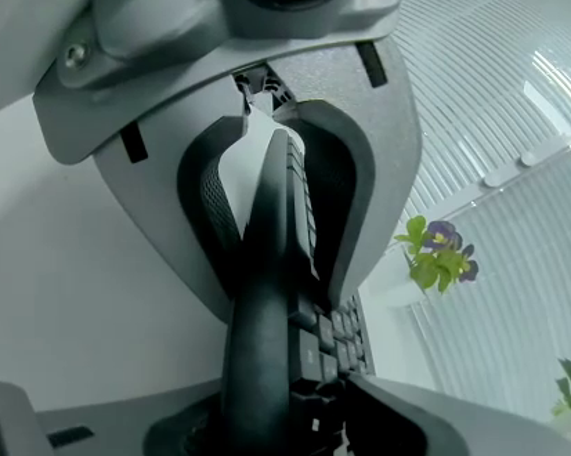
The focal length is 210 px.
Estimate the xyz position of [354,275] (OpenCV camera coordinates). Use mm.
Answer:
(37, 25, 106)

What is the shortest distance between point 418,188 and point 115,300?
532 mm

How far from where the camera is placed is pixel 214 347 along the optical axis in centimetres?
10.0

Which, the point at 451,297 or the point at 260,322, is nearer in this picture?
the point at 260,322

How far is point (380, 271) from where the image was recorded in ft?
0.948

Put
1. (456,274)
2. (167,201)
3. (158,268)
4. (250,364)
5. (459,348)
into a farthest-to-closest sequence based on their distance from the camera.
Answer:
(459,348)
(456,274)
(158,268)
(167,201)
(250,364)

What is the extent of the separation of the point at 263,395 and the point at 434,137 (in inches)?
22.77

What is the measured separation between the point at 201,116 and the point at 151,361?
0.104 metres

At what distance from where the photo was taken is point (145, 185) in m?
0.076

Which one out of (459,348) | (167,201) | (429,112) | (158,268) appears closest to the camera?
(167,201)

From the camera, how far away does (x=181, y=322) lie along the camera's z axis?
9.6cm

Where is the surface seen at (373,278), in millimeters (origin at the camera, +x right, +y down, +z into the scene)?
(134, 74, 293)

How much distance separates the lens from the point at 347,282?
0.349 ft

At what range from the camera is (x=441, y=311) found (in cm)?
35.9

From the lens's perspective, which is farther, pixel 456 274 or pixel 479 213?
pixel 479 213

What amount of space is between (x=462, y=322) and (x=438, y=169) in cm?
34.5

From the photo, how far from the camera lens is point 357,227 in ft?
0.317

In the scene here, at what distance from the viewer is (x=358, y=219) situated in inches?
3.75

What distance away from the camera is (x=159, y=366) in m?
0.075

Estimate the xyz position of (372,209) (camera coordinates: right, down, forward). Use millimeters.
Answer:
(40, -10, 93)

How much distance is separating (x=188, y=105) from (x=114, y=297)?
8.7 cm

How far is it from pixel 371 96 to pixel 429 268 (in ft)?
0.853

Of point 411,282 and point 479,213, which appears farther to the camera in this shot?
point 479,213
